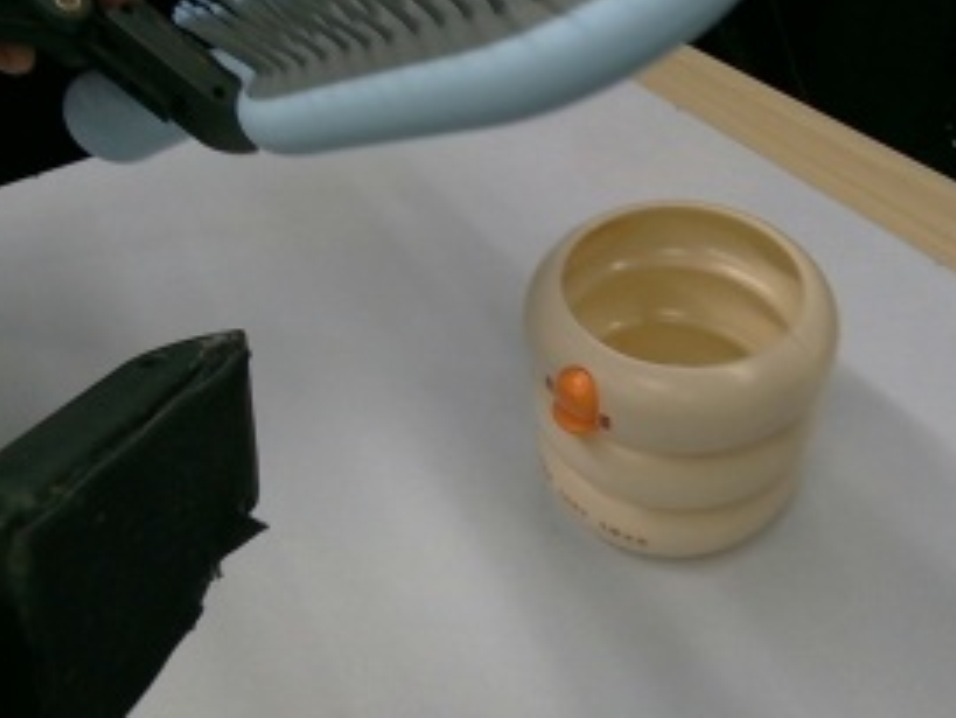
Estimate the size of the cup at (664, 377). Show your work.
True size ≈ 12.3 cm
Opposite edges: (616, 542), (715, 209)
Size in pixels = √((715 − 616)² + (542 − 209)²) = 347 px
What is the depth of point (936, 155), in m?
1.450
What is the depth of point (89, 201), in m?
0.470
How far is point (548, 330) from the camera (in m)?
0.239
